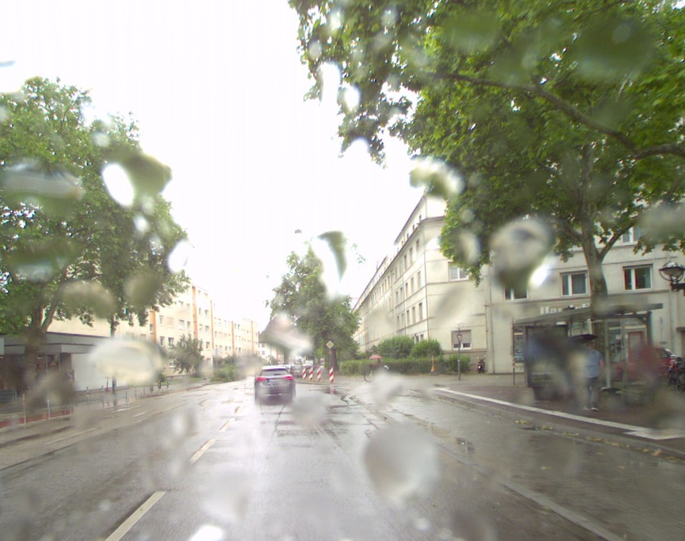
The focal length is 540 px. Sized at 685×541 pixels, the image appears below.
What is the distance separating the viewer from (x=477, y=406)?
54.3 feet

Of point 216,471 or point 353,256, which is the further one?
point 353,256

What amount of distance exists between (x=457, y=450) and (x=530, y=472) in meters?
2.06

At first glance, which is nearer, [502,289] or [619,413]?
[619,413]

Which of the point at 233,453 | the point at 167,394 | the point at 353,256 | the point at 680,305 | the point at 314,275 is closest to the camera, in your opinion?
the point at 233,453

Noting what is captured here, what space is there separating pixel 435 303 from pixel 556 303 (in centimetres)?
1292

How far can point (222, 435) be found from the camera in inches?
452

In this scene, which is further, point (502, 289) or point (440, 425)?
point (502, 289)

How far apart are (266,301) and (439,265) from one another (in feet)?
78.5

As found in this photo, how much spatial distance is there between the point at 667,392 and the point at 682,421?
7.62 metres

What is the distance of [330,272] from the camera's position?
6576cm

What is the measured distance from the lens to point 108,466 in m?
7.69

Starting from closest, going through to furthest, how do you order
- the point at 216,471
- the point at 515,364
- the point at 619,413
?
1. the point at 216,471
2. the point at 619,413
3. the point at 515,364

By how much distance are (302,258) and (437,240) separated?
5067 cm

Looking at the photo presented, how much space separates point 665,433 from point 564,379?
7527mm

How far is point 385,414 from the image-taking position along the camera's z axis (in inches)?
619

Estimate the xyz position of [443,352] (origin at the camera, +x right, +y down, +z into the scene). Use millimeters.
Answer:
(8631, 7271, 48271)

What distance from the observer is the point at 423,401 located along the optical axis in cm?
1941

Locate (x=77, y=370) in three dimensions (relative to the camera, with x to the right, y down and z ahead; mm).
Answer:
(-19331, 7037, 36426)

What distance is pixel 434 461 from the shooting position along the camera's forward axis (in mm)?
8508

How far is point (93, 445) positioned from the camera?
9958 mm

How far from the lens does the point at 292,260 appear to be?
66.7 m

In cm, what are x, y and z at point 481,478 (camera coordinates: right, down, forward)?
(183, 275, 713)
